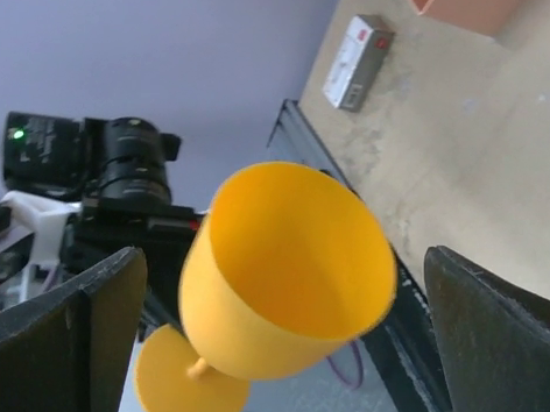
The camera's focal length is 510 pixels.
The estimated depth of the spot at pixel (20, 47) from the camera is 70.1 centimeters.
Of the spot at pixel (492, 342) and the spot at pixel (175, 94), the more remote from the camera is the spot at pixel (175, 94).
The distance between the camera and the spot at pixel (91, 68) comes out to 74.4 centimeters.
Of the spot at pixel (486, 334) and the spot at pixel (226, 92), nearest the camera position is the spot at pixel (486, 334).
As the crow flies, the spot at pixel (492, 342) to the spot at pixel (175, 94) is 76.2 centimeters.
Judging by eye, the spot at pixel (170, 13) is 72.2 centimeters from the camera.
